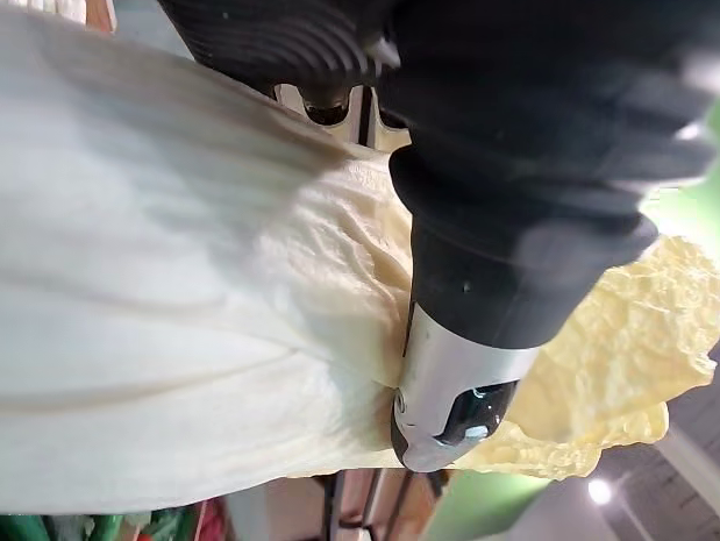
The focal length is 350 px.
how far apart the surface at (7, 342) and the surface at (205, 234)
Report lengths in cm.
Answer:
4.8 cm
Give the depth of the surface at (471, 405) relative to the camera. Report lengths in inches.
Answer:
3.0 in
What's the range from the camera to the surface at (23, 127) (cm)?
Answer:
8.0 cm
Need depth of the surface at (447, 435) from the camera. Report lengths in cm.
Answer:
8.2 cm
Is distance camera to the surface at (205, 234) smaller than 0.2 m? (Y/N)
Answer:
Y
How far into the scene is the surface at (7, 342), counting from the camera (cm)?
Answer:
8.0 cm
